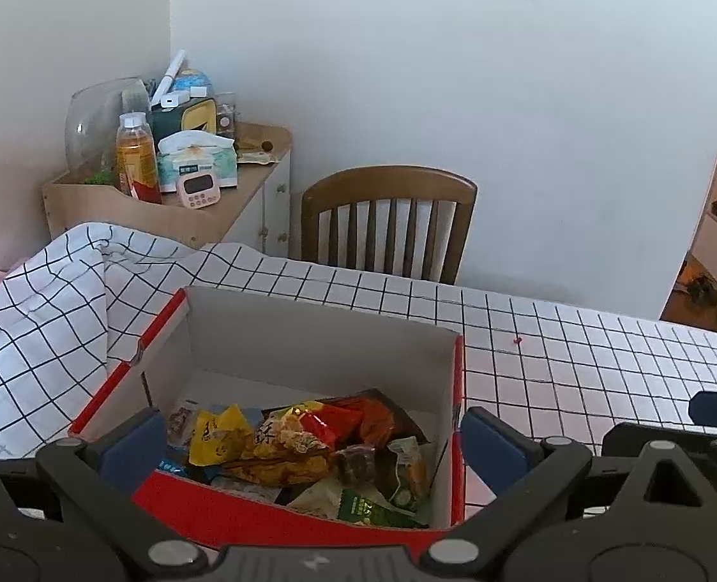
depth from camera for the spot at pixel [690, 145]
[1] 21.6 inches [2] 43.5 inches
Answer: 2
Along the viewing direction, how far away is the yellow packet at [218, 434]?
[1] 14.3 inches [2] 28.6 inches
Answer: 1
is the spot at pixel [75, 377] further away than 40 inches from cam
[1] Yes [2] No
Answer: 2
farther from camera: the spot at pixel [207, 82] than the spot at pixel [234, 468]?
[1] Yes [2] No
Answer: 1
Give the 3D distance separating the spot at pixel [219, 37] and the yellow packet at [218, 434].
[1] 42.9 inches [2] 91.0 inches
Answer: 1
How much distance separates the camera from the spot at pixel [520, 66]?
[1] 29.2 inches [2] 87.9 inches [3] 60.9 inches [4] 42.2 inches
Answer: 4
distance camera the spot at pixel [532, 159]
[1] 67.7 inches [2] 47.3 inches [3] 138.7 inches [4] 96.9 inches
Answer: 2
